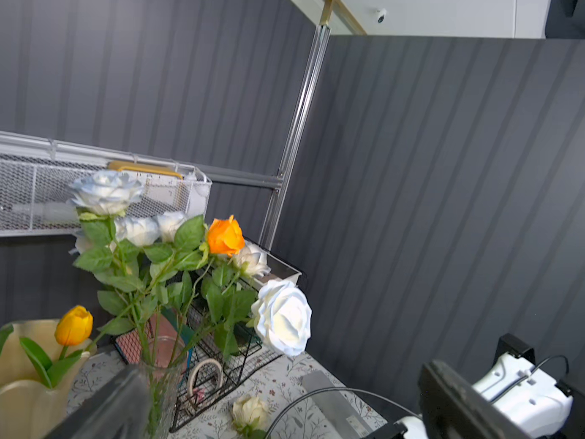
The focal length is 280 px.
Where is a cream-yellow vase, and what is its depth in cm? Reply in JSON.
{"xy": [29, 407], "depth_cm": 36.7}
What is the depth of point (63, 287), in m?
0.62
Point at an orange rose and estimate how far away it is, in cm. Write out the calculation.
Position in the image: (226, 241)
Edge pixels: (219, 220), (230, 256)
Span in the image = sqrt((230 - 219)**2 + (256 - 220)**2) = 38 px
Physical span ~ 5.6 cm
Distance from the camera = focal length * physical span / span in the image = 280 * 5.6 / 38 = 41.3 cm
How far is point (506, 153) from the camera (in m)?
0.62
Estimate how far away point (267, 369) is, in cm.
80.1
